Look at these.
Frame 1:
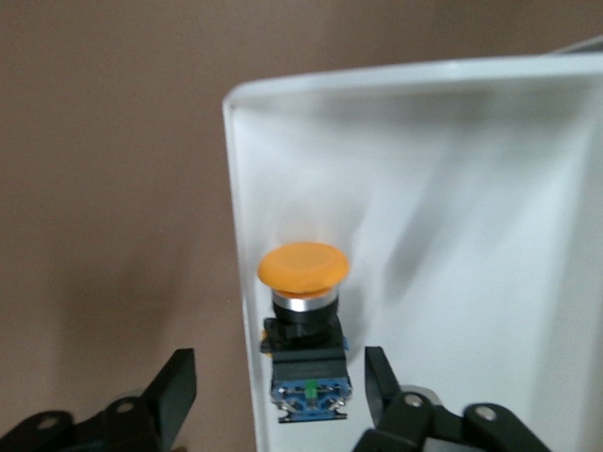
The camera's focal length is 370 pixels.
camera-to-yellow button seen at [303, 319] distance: 0.16 meters
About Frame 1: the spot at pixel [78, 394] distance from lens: 0.45 meters
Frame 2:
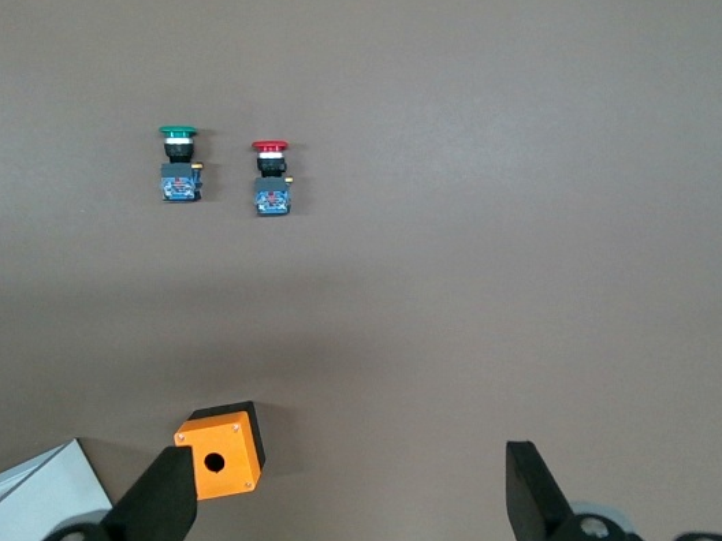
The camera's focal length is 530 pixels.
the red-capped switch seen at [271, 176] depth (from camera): 0.57 meters
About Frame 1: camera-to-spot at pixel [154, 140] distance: 0.36 meters
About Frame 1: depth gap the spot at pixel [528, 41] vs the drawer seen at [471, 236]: 0.15 meters
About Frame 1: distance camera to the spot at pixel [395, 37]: 0.34 meters
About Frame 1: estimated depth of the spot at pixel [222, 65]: 0.35 meters
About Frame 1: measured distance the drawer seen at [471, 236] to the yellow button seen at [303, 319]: 0.10 meters
